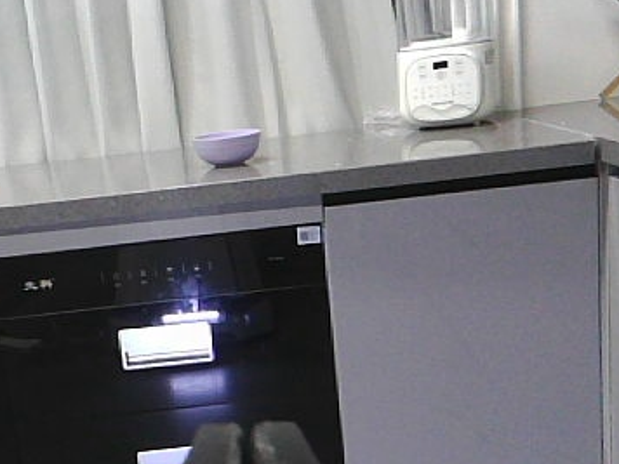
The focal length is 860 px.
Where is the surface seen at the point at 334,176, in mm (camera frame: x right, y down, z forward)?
(41, -92, 1447)

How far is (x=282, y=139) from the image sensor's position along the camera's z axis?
6.433 ft

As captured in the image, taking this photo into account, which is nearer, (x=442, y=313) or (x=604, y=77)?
(x=442, y=313)

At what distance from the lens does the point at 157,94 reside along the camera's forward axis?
2.026 m

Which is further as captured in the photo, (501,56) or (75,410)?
(501,56)

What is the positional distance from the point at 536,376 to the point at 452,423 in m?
0.164

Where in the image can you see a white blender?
(447, 39)

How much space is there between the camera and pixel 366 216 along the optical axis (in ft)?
4.692

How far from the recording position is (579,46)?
194.3cm

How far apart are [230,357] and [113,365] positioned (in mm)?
209

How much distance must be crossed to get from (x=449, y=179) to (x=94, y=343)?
67.5 centimetres

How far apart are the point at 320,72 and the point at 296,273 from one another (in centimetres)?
73.8

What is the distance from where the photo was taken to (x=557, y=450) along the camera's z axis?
1.550 metres

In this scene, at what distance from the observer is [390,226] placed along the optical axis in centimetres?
143.4

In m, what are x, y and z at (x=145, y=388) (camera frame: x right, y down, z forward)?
(-0.296, 0.283, 1.529)

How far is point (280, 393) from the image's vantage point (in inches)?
58.83

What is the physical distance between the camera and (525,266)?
1.467 metres

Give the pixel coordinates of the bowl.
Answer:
(226, 146)
